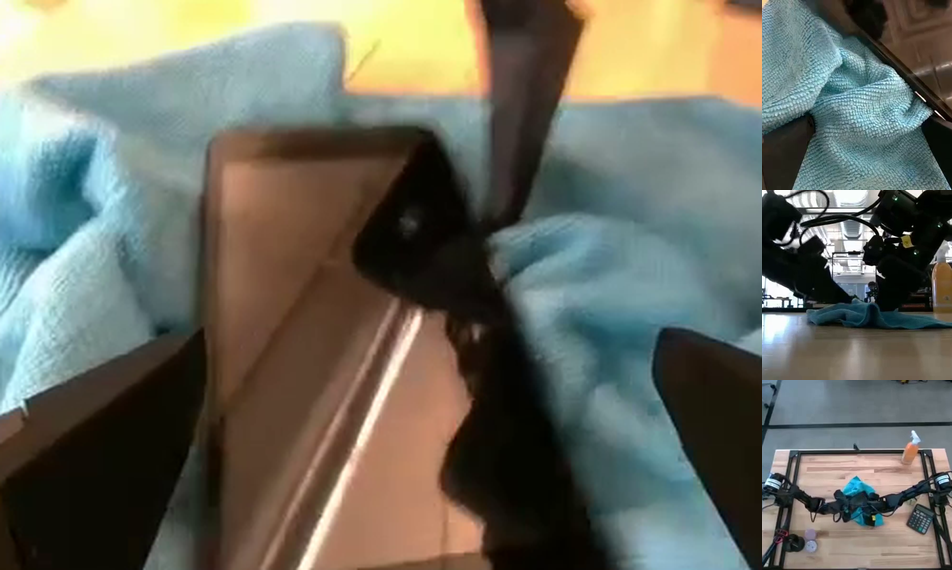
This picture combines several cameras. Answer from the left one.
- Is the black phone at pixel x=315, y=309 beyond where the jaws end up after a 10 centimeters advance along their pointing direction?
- no
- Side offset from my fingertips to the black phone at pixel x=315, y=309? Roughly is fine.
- left: 3 centimeters
